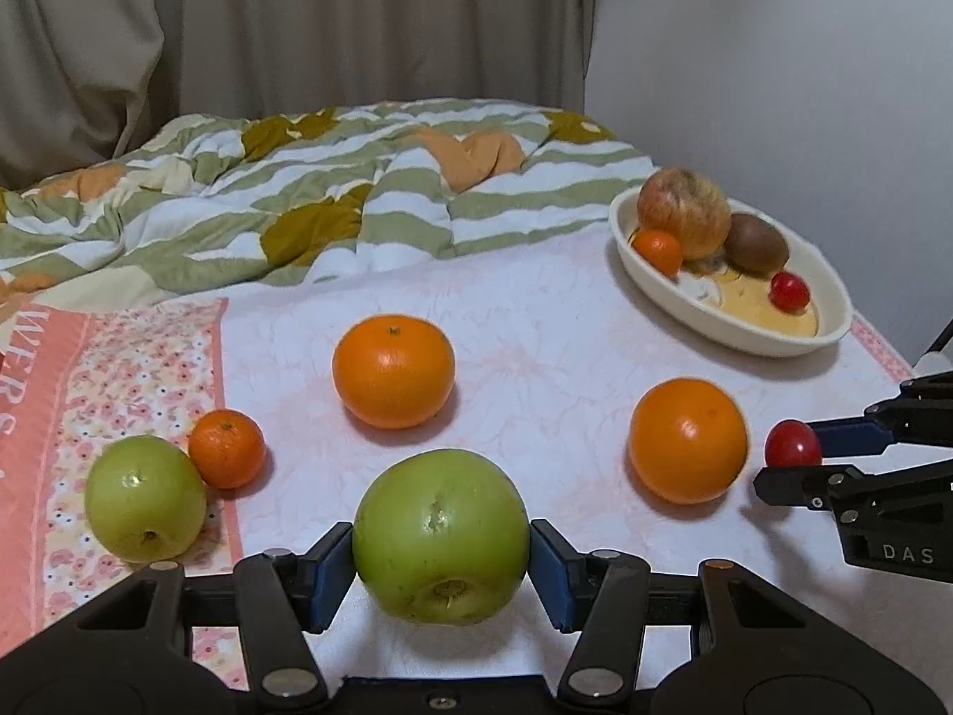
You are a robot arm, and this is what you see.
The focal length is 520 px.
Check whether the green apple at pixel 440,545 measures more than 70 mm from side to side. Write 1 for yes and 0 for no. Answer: 0
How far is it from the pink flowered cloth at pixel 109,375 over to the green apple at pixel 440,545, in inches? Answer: 10.3 in
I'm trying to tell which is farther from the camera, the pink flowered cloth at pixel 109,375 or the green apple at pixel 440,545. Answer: the pink flowered cloth
